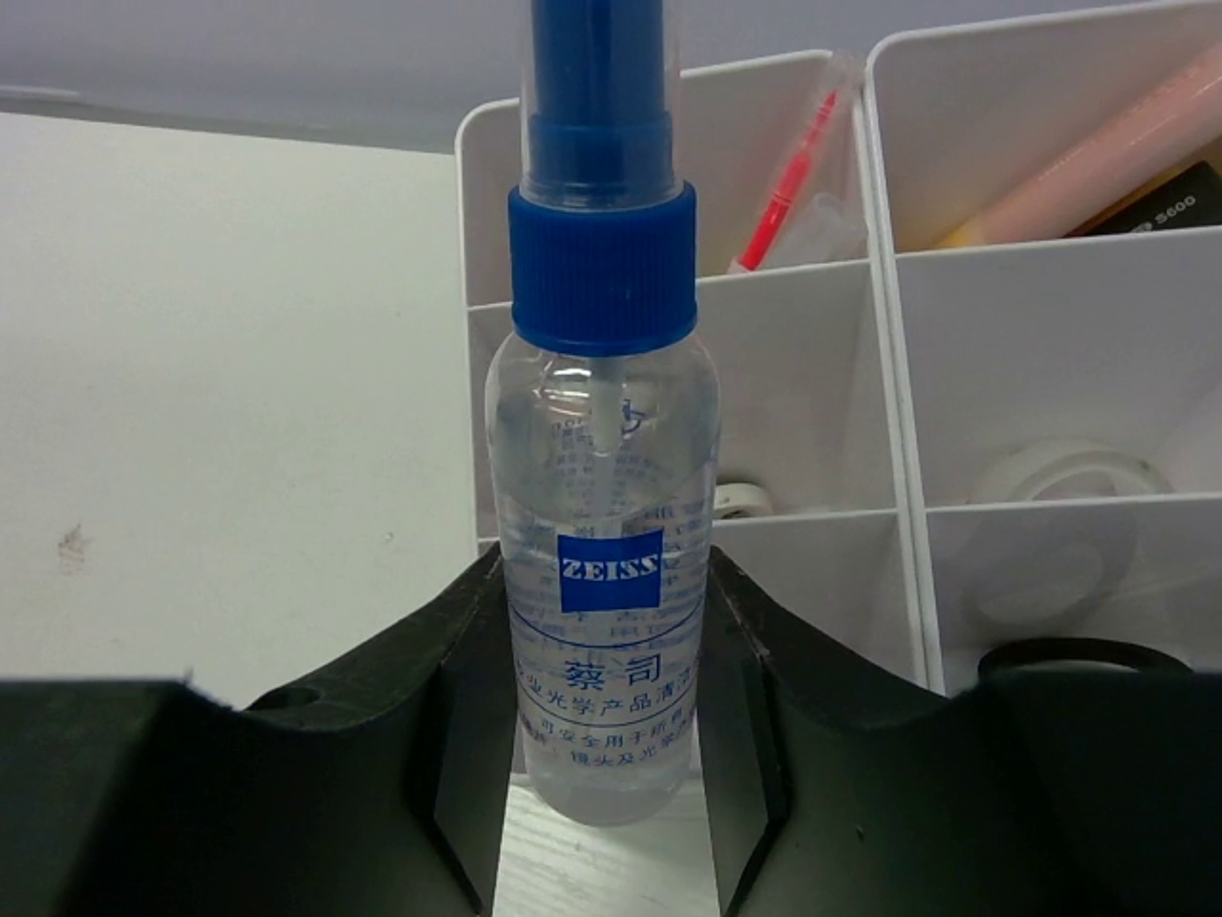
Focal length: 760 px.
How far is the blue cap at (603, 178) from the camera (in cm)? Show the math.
Physical span ≈ 1.8 cm
Endpoints: (524, 178), (674, 178)
Span in pixels = 674 − 524 = 150 px
Distance = focal length × physical span / span in pixels = 760 × 1.8 / 150 = 9.1 cm
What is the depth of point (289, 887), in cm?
5.1
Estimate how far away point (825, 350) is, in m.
0.185
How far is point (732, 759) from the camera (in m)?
0.093
